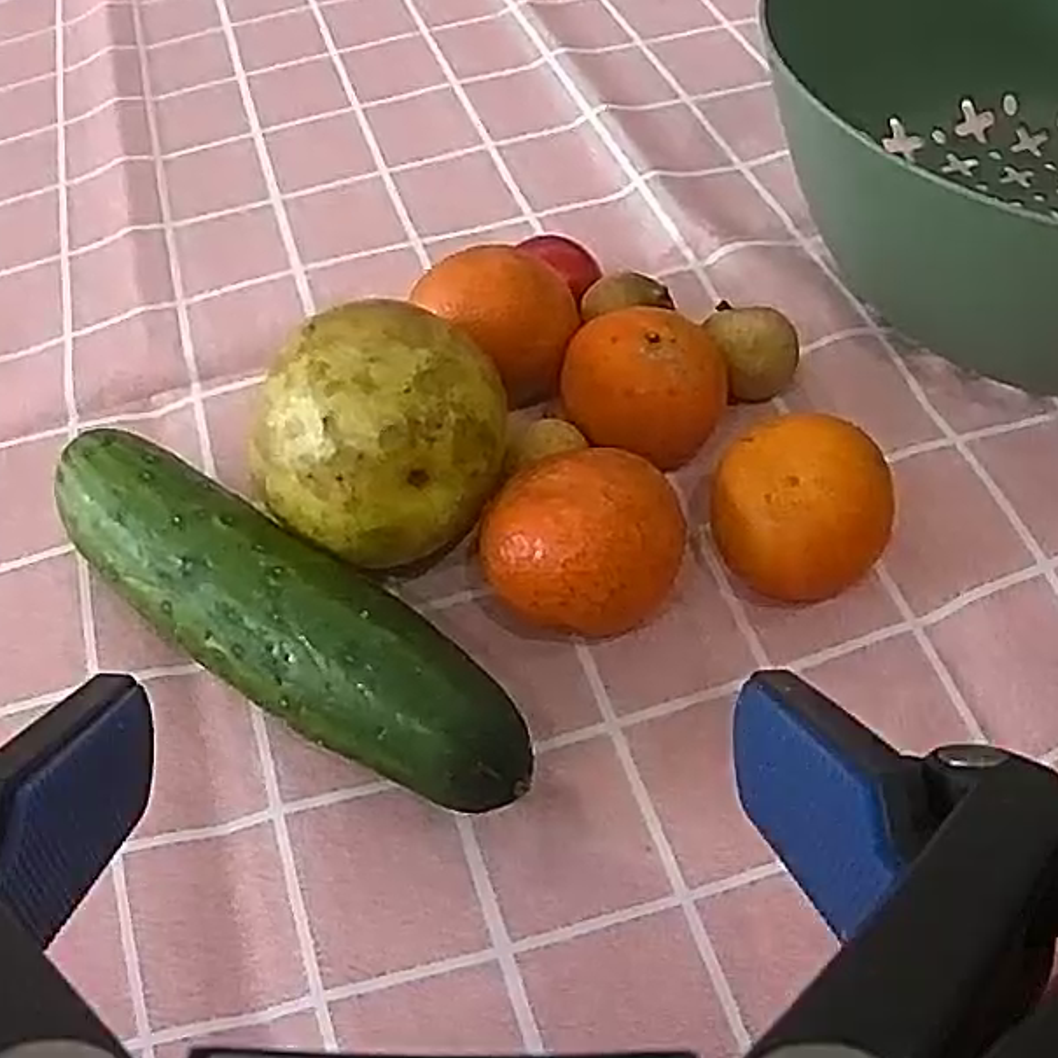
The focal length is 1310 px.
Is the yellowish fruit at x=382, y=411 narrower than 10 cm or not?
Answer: Yes
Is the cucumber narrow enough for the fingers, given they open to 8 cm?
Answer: Yes
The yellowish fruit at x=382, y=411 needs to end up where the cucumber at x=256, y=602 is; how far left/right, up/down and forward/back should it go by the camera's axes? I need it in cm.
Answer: 2.7 to the left, 4.1 down, 0.7 back
